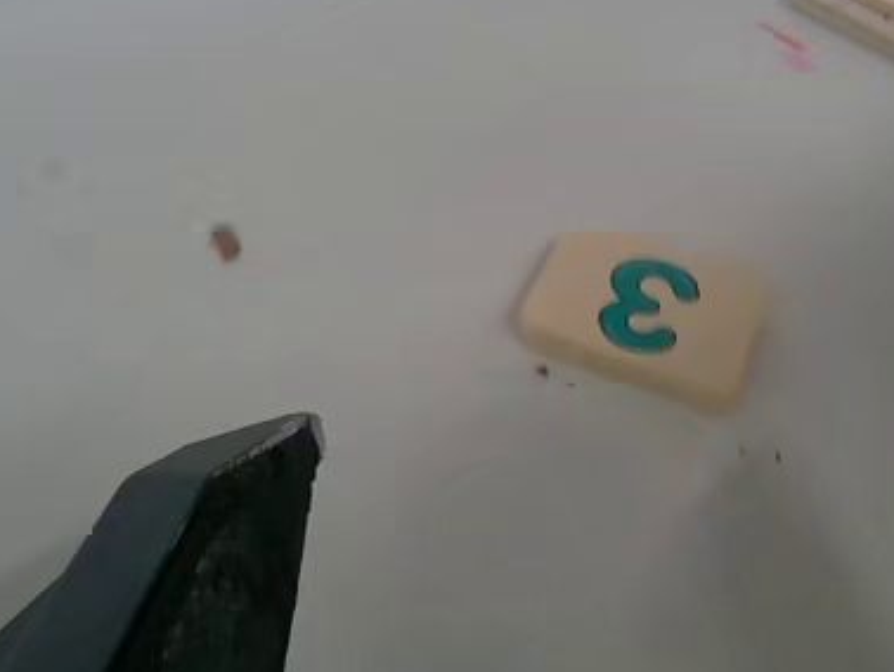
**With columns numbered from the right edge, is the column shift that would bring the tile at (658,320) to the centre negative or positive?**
Positive

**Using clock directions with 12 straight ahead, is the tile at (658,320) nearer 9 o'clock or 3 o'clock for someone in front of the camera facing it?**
9 o'clock

